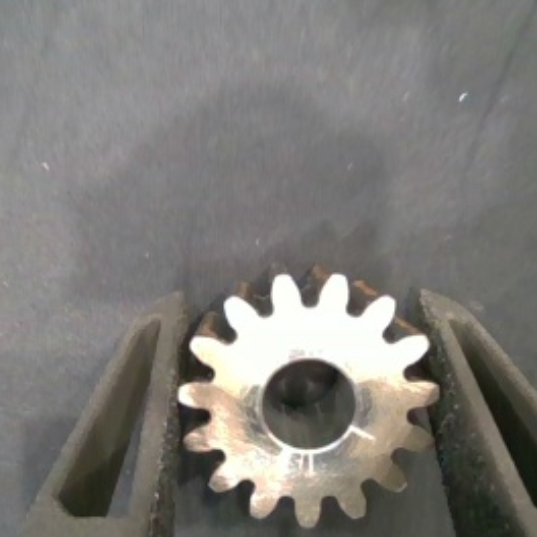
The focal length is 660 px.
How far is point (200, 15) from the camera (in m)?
0.12
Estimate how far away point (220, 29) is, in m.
0.12
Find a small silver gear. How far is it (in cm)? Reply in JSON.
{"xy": [306, 334], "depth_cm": 9.9}
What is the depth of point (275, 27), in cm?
12.0
